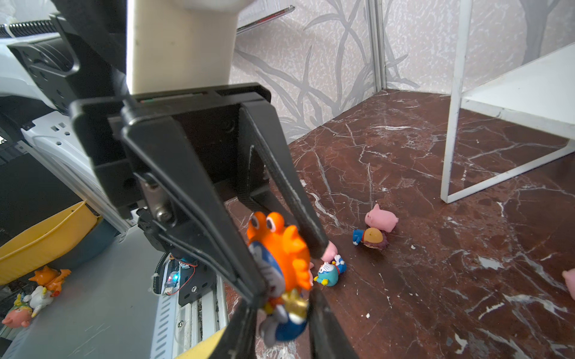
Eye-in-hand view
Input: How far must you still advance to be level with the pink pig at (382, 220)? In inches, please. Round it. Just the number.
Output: 8
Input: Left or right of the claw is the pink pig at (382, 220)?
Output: right
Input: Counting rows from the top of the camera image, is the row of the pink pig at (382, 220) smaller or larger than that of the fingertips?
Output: smaller
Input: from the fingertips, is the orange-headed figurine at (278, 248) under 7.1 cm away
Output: yes
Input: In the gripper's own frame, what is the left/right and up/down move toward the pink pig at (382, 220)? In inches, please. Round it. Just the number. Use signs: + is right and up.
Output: 6, -4
